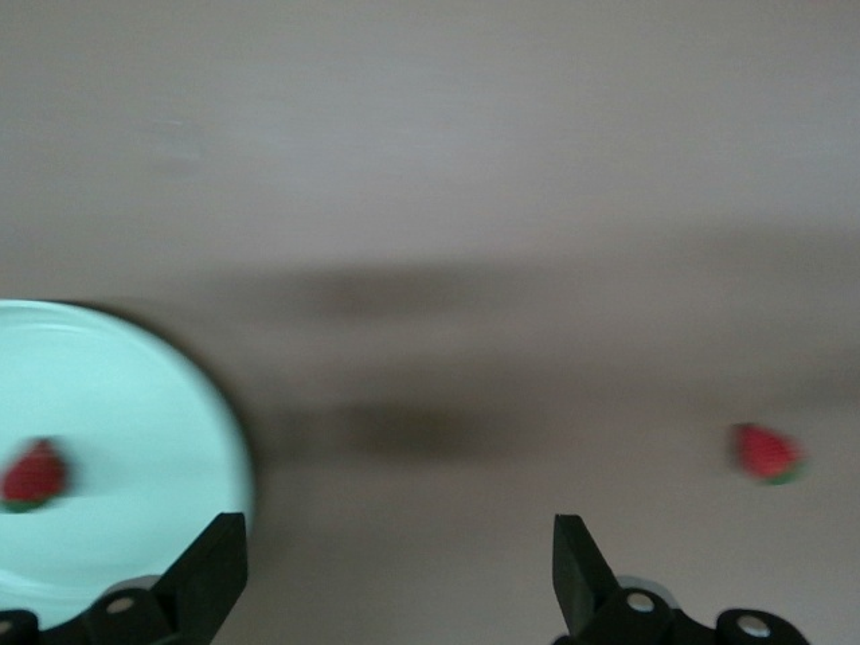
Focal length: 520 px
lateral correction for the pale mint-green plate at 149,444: left
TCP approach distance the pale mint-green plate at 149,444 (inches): 4.6
